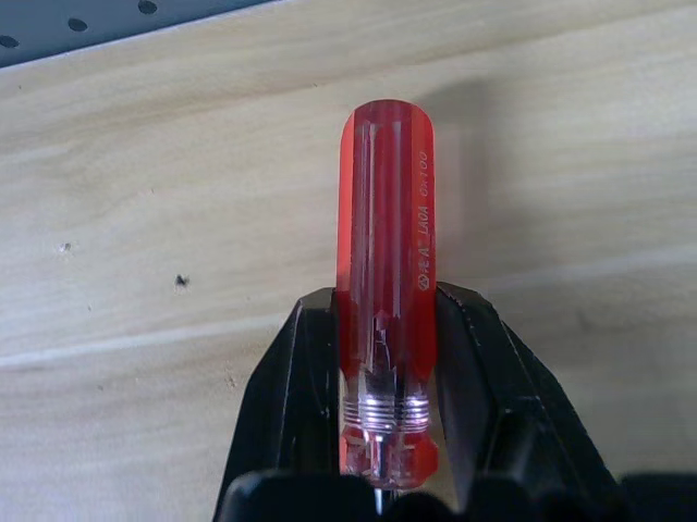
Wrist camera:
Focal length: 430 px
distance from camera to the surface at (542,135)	11.9 cm
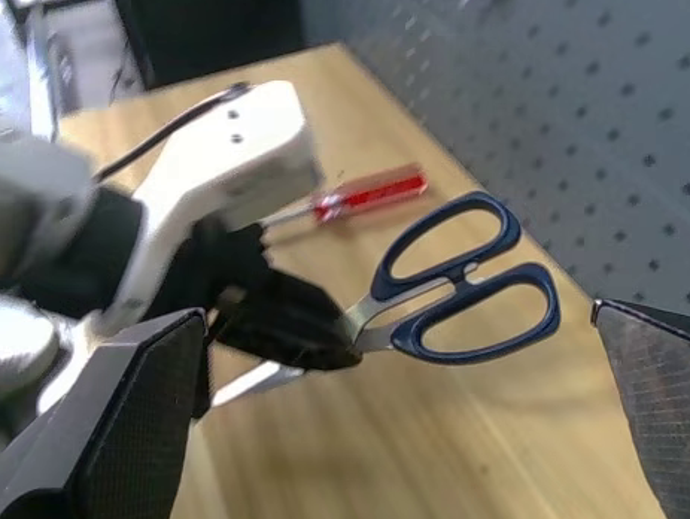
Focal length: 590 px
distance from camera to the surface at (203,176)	20.7 cm
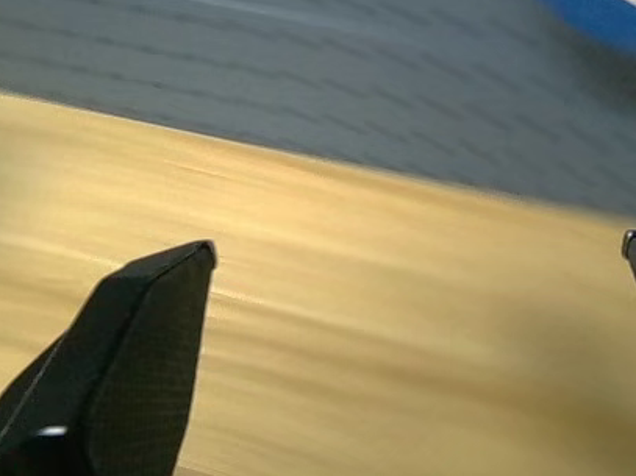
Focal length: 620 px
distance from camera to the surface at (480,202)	32.3 cm
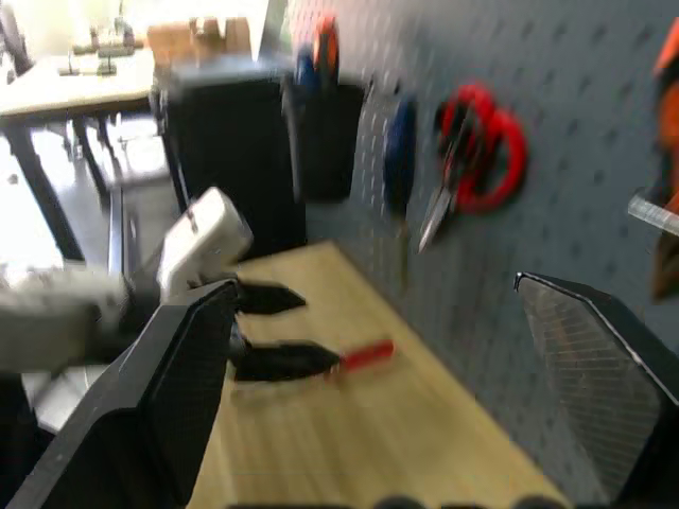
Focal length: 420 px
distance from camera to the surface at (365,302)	52.4 cm
